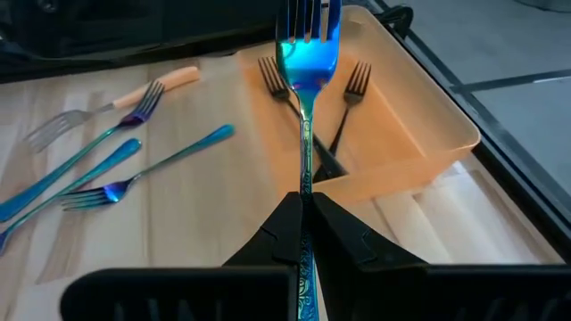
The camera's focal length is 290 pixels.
- In the actual world, the spot at pixel (398,191) is how far from the spot at pixel (351,299)?
- It's about 25.5 centimetres.
- Quick check: how far is the spot at pixel (404,114) from the spot at pixel (126,95)?
- Close to 33.8 centimetres.
- Okay, how far behind the spot at pixel (88,233) does the spot at pixel (404,114) sit?
- It's 8.9 centimetres deeper.
- What depth would a depth sensor at the camera report for the spot at pixel (555,86)?
- Its depth is about 184.2 centimetres.
- I need the actual distance from the spot at pixel (555,86) to the spot at pixel (88,233), not the on-screen one.
- I'd say 253.5 centimetres.
- What's the front-to-back distance from the spot at pixel (398,191) to the spot at pixel (126,95), relative to the camera?
- 5.4 centimetres.
- Give me the range from the camera to the spot at pixel (519,240).
- Depth: 26.9 centimetres.
- camera to the spot at pixel (351,299) distance pls
- Its depth is about 6.4 centimetres.
